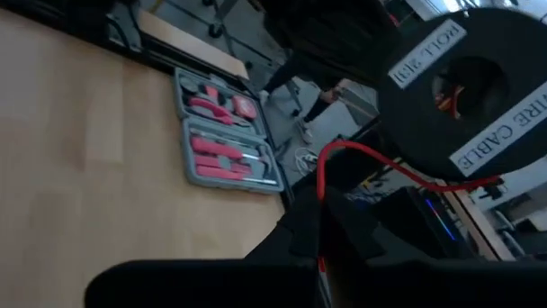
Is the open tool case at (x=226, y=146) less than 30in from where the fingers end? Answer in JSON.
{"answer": true}
